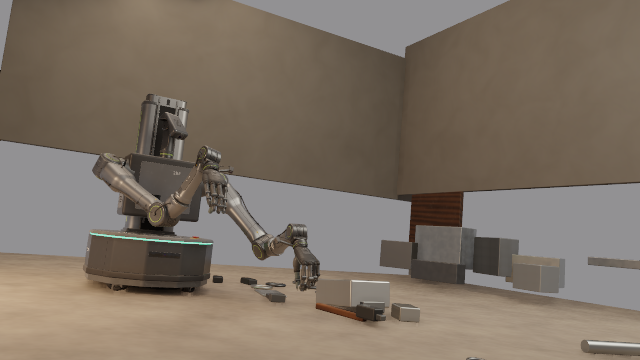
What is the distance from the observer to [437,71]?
537.0 cm

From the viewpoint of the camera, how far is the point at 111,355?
1.127 m

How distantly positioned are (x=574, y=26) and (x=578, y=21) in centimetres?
4.5

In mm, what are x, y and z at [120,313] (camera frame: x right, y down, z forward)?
(-672, 450, 1658)

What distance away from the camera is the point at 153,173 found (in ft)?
7.661

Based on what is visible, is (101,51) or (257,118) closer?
(101,51)

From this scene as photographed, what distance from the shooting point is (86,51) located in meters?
4.120

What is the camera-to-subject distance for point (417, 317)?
2048 mm

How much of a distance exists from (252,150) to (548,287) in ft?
9.352

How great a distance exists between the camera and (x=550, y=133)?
13.323ft

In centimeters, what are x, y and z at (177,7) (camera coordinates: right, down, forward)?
(-131.2, -158.8, 453.0)

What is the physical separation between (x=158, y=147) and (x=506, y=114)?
3214 millimetres

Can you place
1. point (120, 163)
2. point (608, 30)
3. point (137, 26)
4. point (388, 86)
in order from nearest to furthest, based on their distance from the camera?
point (120, 163), point (608, 30), point (137, 26), point (388, 86)

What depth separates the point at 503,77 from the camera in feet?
14.986

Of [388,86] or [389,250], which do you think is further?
[388,86]

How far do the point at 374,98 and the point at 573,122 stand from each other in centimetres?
225.5

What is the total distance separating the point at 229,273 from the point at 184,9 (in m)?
2.516

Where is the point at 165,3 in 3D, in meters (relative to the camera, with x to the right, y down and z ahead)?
(-1.406, -1.606, 4.477)

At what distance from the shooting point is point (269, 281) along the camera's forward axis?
3.308 m

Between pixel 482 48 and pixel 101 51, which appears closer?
pixel 101 51

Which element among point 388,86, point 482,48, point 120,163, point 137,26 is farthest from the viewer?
point 388,86

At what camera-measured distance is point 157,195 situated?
2338mm

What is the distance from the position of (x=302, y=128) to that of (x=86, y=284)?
3.117 metres
